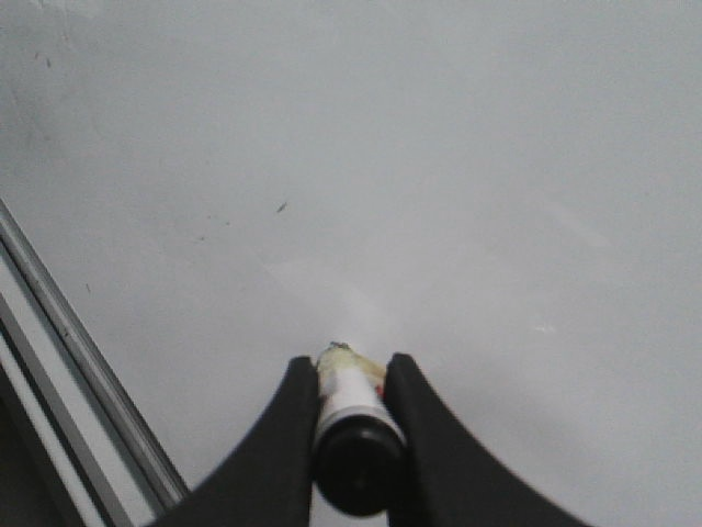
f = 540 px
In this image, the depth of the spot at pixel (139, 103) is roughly 25.5 centimeters.
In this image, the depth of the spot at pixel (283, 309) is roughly 21.5 centimeters.
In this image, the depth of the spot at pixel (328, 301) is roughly 20.4 centimeters.
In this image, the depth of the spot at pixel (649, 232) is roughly 15.2 centimeters.
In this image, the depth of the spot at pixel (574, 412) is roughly 16.1 centimeters.
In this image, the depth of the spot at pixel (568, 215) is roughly 16.3 centimeters.
